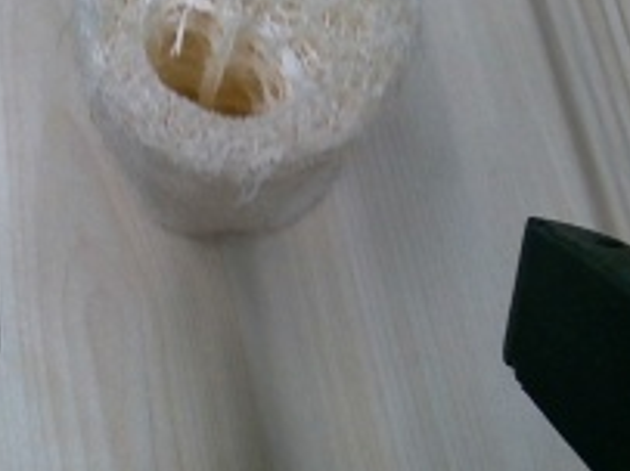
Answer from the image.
> Estimate how far from the lens the loofah seen at column 243, row 26 is.
[a] 10.7cm [b] 20.1cm
[a] 10.7cm
> From where this photo was taken, how far away is the surface at column 181, row 125?
[a] 10.5cm [b] 20.7cm
[a] 10.5cm
> what is distance of the surface at column 600, row 271 to the camera
[a] 14.0cm [b] 5.6cm [c] 8.8cm [d] 22.1cm
[c] 8.8cm
> Report the depth value at the surface at column 110, row 314.
[a] 12.2cm [b] 17.5cm
[b] 17.5cm
> How far back from the lens is the surface at column 504, row 41?
[a] 8.6cm [b] 20.0cm [c] 13.1cm
[b] 20.0cm
